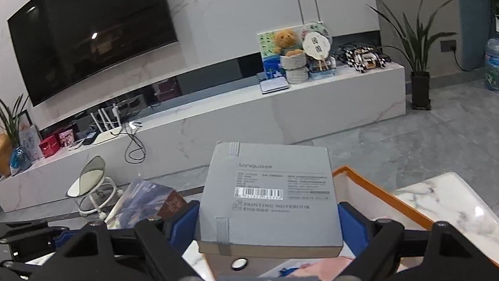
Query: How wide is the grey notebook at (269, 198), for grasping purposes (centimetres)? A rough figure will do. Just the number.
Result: 7
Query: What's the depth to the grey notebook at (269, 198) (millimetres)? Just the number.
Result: 136
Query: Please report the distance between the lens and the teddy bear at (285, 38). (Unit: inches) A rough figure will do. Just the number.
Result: 55
